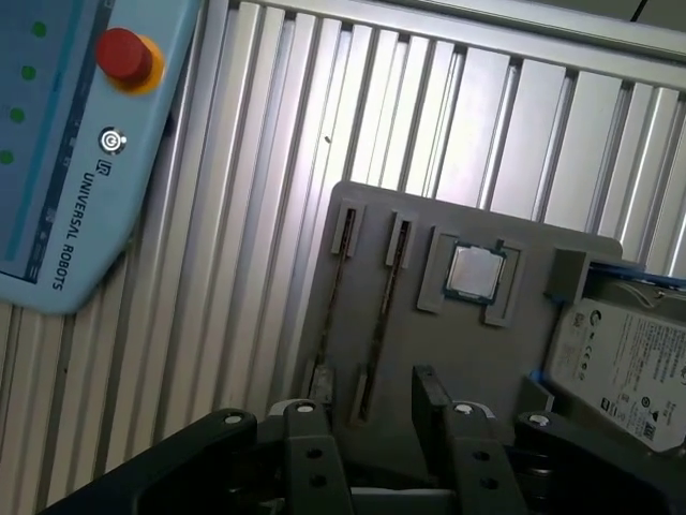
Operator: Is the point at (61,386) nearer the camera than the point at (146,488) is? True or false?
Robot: false
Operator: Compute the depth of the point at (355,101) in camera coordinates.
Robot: 29.0 centimeters
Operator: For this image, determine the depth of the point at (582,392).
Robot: 24.8 centimeters
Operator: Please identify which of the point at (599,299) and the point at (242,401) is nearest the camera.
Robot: the point at (599,299)
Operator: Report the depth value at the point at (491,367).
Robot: 29.7 centimeters
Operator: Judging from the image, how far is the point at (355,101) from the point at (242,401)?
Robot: 22.8 centimeters
